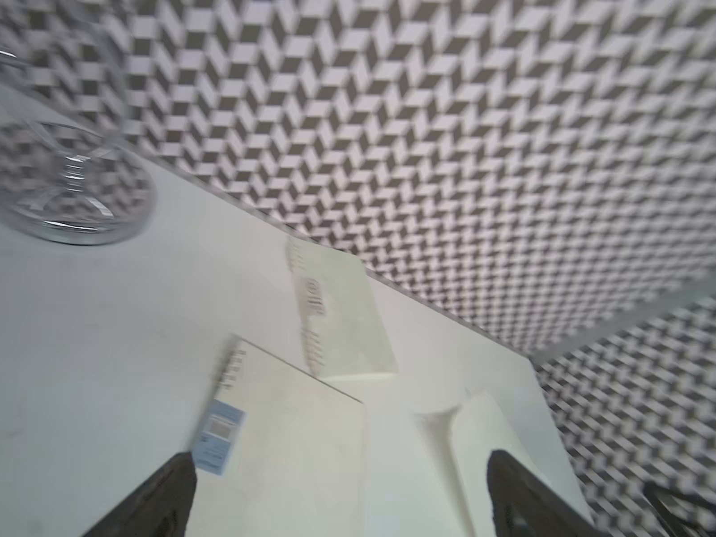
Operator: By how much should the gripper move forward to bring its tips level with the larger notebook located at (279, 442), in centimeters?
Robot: about 15.4 centimeters
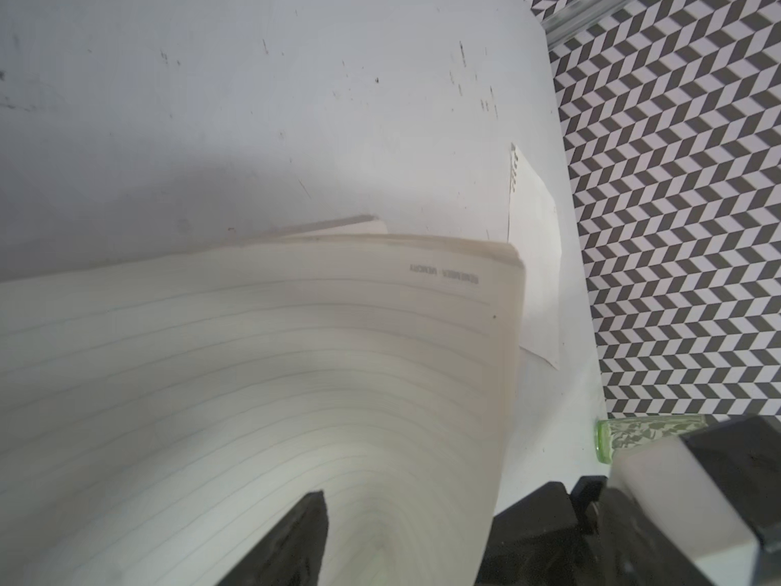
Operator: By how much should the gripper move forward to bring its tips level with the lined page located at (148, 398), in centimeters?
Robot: about 1.9 centimeters
